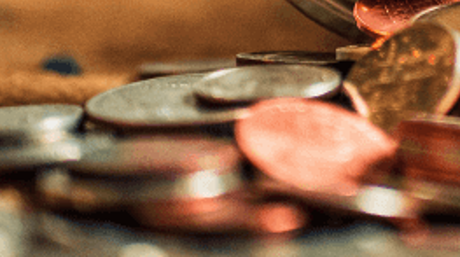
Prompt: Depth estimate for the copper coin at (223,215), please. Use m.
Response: Maybe 0.156 m.

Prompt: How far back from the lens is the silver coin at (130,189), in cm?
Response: The depth is 15.7 cm.

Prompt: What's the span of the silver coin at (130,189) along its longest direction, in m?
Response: About 0.022 m, I think.

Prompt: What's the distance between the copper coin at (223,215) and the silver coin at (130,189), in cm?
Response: Around 1.1 cm, point to point.

